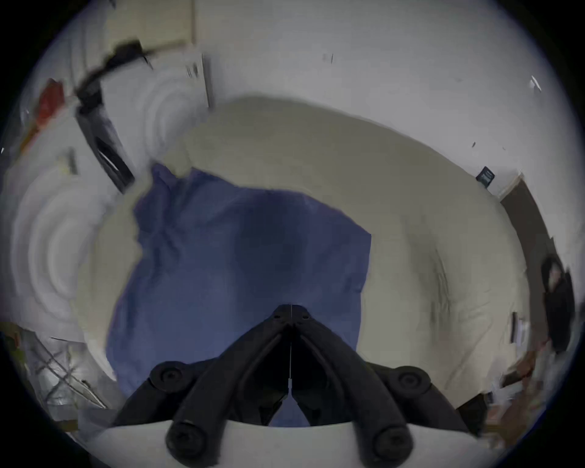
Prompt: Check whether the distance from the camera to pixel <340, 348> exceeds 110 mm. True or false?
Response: False

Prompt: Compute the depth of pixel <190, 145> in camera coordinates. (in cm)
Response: 41.5 cm

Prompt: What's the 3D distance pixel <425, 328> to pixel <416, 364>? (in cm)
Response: 7.4 cm

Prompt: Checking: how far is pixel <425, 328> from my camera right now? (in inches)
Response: 9.6 in

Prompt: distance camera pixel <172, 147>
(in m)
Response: 0.408 m

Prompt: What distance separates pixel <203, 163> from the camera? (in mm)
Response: 377 mm

